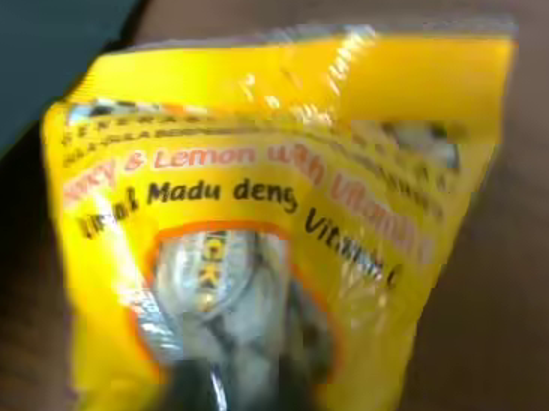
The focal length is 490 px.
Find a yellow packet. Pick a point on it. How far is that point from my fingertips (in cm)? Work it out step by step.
Where the fingertips would meet: at (225, 398), depth ≈ 9.5 cm
Yellow packet: at (269, 161), depth ≈ 9.6 cm
Forward = object depth − fingertip depth = 9.6 − 9.5 = 0.1 cm
Right of the fingertips ≈ 0.9 cm
Down from the fingertips ≈ -4.6 cm
Distance = √(forward² + right² + down²) = √(0.1² + 0.9² + (-4.6)²) = 4.7 cm
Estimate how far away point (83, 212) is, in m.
0.100
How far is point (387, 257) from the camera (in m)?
0.099
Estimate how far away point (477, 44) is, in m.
0.124
